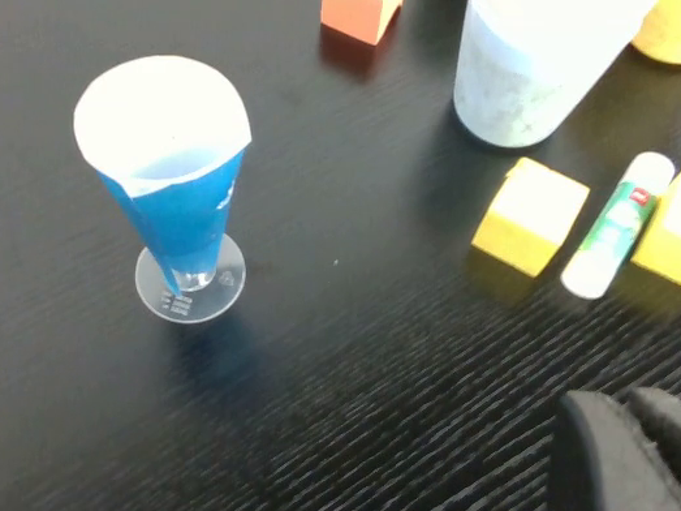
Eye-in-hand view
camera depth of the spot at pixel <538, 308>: 40.0 cm
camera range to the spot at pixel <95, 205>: 40.6 cm
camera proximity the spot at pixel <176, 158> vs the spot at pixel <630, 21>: the spot at pixel <176, 158>
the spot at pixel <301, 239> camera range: 40.7 cm
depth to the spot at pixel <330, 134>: 44.0 cm
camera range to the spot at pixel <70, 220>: 40.0 cm
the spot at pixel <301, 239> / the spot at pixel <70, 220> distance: 11.7 cm
